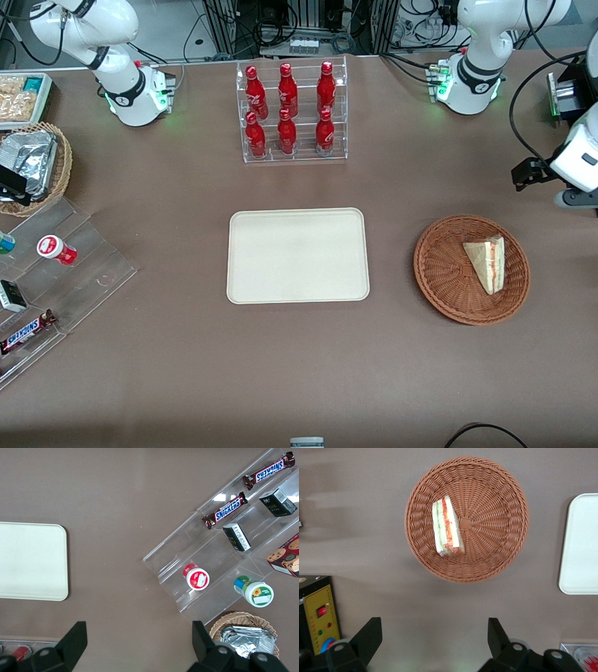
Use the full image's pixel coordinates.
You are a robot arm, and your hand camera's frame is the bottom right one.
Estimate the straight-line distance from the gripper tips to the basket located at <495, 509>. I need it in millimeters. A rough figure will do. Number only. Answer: 363
